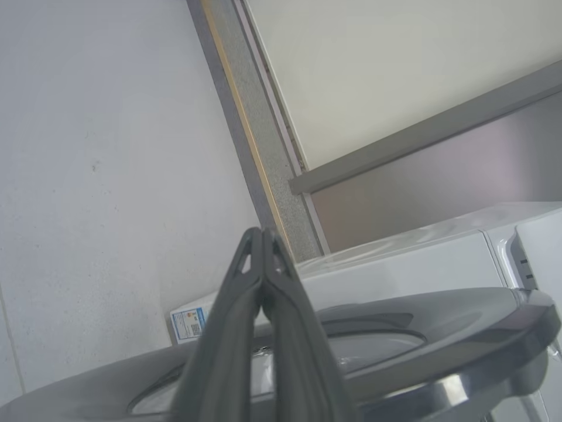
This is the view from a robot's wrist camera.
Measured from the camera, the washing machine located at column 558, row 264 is 39.9 centimetres away.
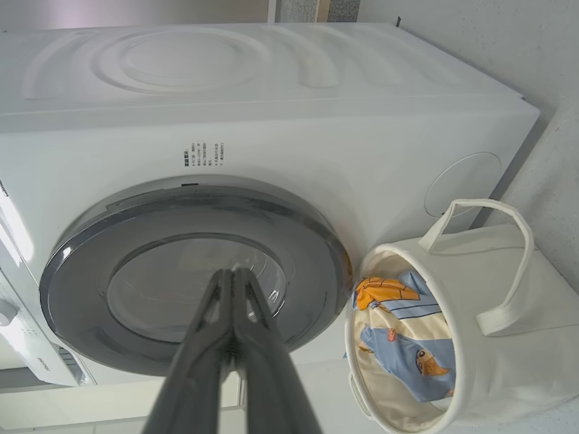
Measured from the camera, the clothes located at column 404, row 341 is 48.9 centimetres away.
